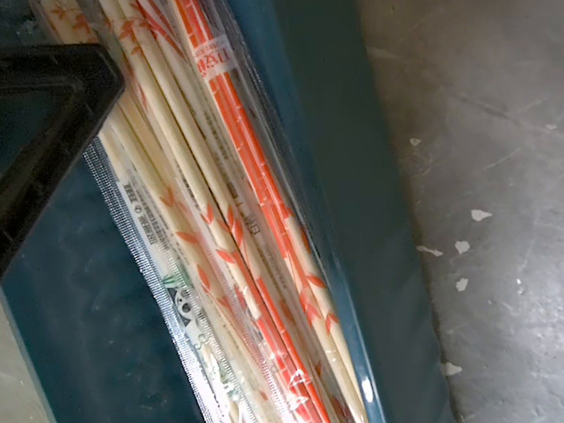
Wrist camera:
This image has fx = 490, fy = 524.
Checking: how far is the spot at (521, 378) from the spot at (541, 9)? I need it in mm. Roughly is fine. Number only.
Answer: 114
The spot at (87, 326) or the spot at (18, 224): which one is nearer the camera?
Answer: spot at (18, 224)
Is it the case that the spot at (508, 35) lies farther from the camera than the spot at (84, 116)? Answer yes or no.
Answer: no
Quick one: depth of the spot at (541, 9)? I need it in mm. Roughly is fine. Number only.
Answer: 126
Does the camera see the spot at (128, 216) from a shorter distance than the spot at (521, 378)? Answer yes or no.
Answer: no
